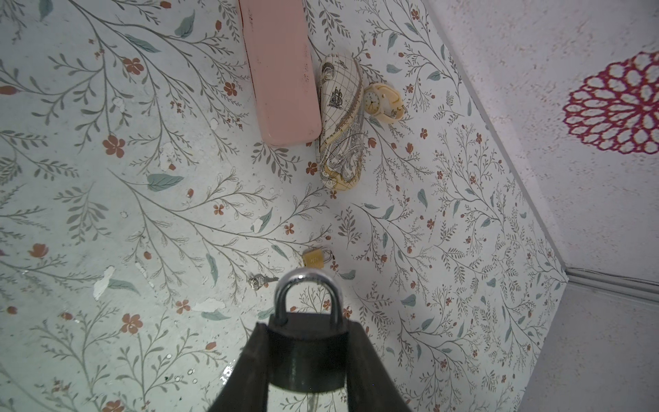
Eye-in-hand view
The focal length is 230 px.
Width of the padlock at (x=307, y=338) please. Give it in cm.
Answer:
~2.9 cm
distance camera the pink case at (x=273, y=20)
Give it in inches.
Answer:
~9.7 in
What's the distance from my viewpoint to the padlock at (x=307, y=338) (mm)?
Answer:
~80 mm
